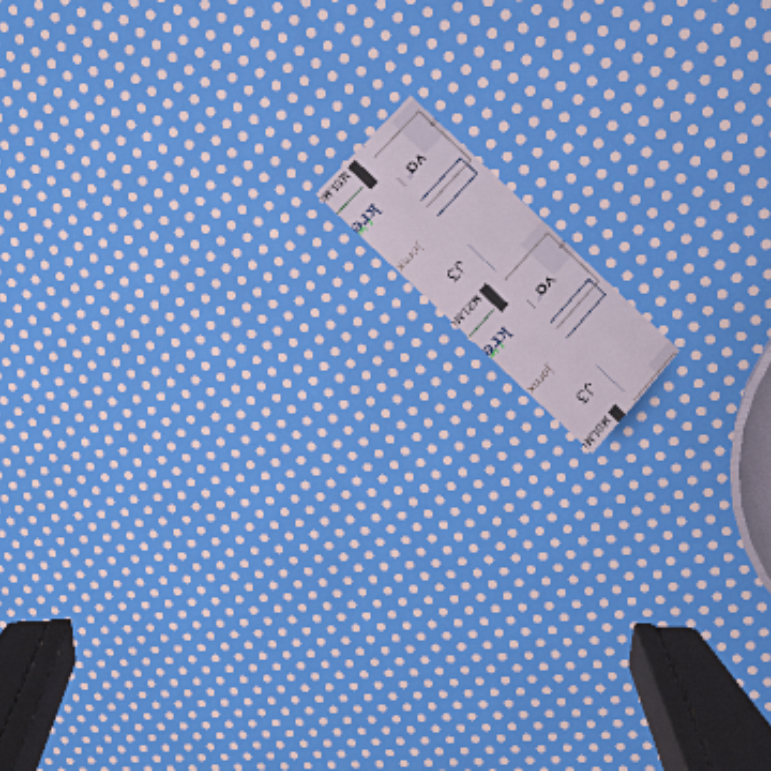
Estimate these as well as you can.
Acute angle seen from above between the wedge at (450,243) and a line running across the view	42°
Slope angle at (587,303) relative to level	29°
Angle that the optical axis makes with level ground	71°
